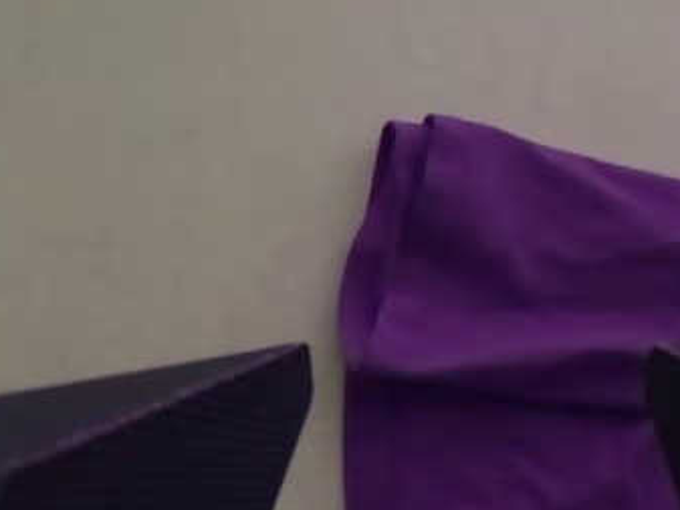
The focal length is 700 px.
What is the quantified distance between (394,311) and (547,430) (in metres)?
0.08

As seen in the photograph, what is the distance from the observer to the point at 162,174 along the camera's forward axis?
0.999 ft

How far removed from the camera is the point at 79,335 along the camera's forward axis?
0.28m

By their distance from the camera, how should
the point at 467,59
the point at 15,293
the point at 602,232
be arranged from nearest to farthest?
1. the point at 15,293
2. the point at 602,232
3. the point at 467,59

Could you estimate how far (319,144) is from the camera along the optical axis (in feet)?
1.04

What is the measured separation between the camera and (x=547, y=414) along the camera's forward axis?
278 mm

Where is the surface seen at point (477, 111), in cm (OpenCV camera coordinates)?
(6.7, -7.1, 33.3)

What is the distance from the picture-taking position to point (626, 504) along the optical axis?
267 mm

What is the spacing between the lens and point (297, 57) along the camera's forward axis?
33.3cm

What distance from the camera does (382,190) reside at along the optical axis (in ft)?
0.99

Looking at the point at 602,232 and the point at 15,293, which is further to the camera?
the point at 602,232

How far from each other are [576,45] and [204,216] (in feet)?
0.72

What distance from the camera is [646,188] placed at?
0.32 meters

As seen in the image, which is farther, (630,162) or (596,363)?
(630,162)

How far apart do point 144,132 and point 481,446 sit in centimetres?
20.2

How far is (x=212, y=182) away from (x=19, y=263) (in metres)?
0.10

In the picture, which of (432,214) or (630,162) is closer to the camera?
(432,214)

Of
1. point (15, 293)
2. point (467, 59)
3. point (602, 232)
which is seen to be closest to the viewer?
point (15, 293)

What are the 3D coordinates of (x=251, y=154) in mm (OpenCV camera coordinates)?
(-41, -45, 312)

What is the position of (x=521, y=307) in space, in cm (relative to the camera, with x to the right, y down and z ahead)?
(7.7, 2.3, 29.1)

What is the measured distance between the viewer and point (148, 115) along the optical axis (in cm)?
31.3

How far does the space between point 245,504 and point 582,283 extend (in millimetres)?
240

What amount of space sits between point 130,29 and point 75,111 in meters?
0.05
